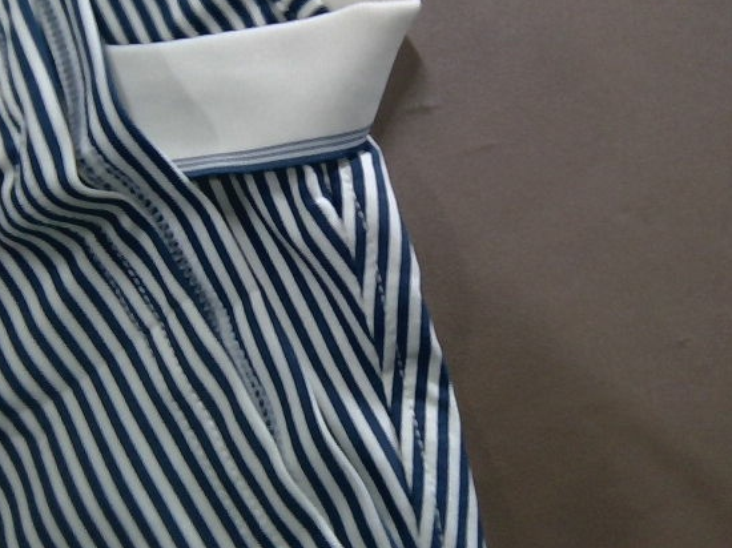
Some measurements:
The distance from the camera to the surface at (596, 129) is 17 cm.
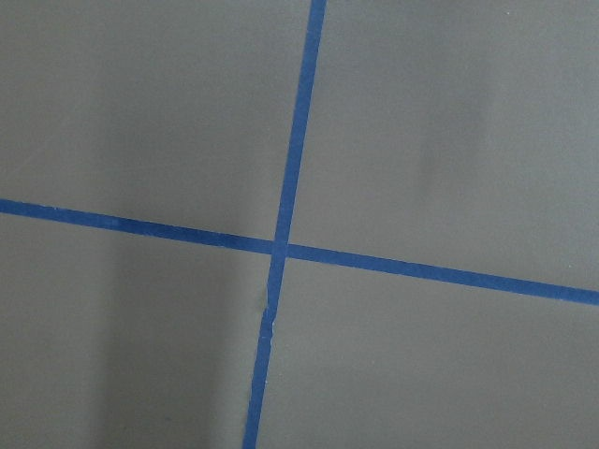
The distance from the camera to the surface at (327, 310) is 31 cm.
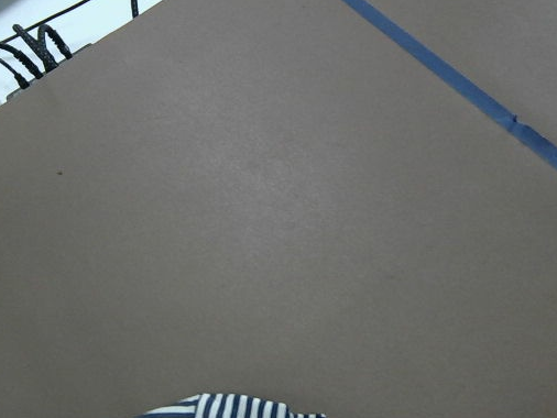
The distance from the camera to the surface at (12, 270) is 28 cm.
